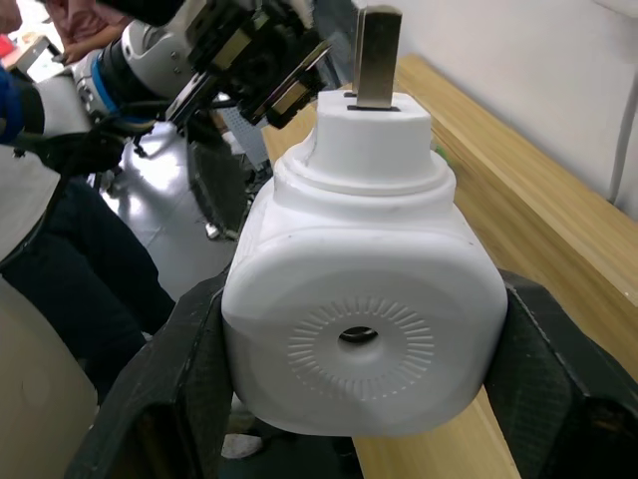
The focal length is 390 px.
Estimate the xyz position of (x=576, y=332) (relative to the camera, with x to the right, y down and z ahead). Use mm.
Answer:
(43, 16, 65)

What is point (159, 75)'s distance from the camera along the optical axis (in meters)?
0.277

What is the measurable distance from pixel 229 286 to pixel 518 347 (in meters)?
0.056

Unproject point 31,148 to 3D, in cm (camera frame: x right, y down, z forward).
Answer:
(-22.0, -6.8, 29.1)

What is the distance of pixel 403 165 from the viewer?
7.0 centimetres

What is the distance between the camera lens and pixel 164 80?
28.1cm

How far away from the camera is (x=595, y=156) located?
37.3 centimetres

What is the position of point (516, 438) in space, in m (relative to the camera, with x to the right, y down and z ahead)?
(0.037, 0.038, 0.073)

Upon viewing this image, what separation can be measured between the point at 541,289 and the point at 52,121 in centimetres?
33.8

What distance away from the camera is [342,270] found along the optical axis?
2.69 inches

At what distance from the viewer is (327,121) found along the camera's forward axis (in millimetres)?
71

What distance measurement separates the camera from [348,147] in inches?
2.71

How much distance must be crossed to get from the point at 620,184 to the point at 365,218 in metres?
0.399

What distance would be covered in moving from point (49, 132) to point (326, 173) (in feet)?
1.003

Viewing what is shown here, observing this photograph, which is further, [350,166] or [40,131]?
[40,131]

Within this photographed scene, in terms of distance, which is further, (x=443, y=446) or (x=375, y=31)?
(x=443, y=446)

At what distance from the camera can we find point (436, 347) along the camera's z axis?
0.078 m

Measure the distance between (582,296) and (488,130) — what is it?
24.7cm

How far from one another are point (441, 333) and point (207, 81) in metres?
0.162

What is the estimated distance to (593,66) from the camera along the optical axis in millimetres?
323

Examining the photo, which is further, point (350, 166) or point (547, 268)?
point (547, 268)
